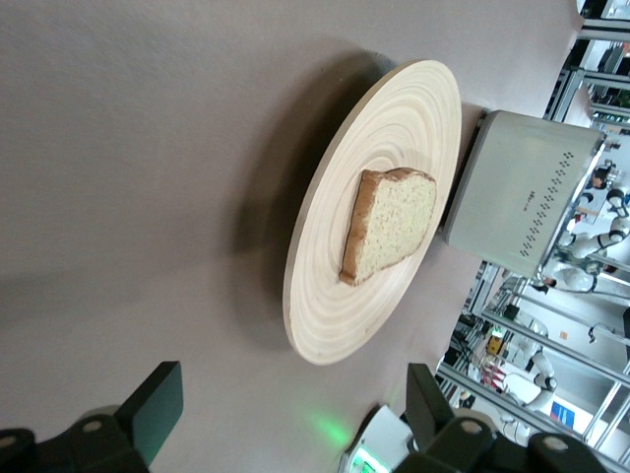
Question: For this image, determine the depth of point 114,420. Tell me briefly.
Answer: Measured from the camera, point 114,420 is 0.109 m away.

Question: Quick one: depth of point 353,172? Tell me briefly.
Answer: Point 353,172 sits 0.329 m from the camera.

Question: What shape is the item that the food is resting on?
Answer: Round and flat

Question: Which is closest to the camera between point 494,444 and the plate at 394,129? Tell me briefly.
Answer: Of point 494,444 and the plate at 394,129, the lower depth value goes to point 494,444.

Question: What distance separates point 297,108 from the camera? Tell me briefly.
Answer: The range from the camera to point 297,108 is 0.268 m.

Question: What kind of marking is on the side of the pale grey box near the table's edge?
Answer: Rows of small dark marks

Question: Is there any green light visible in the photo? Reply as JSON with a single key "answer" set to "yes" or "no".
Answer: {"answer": "yes"}

